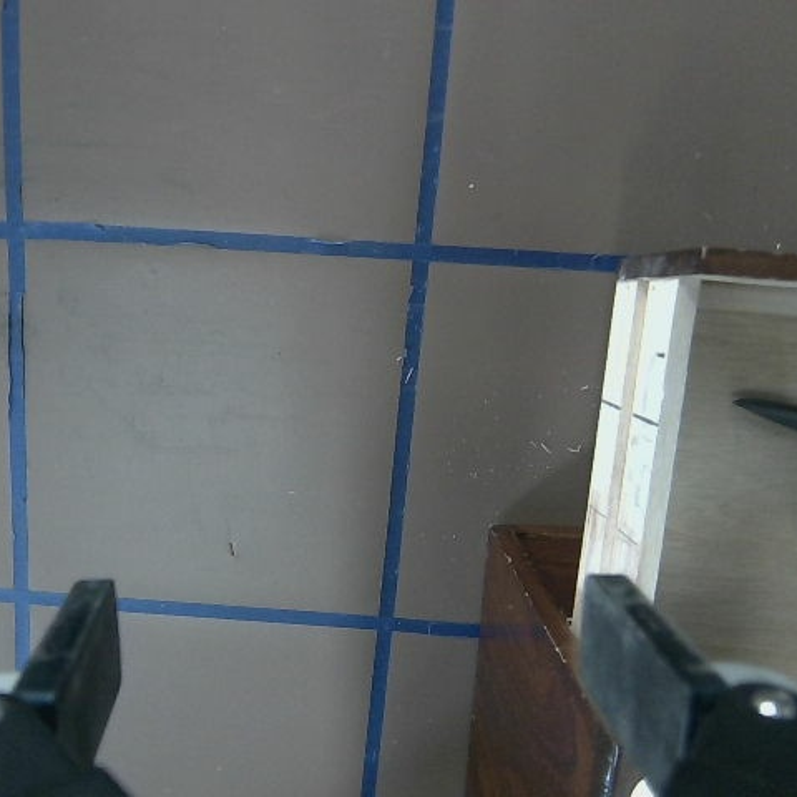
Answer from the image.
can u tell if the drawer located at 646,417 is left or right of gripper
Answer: Right
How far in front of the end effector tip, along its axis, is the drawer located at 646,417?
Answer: 15.1 cm
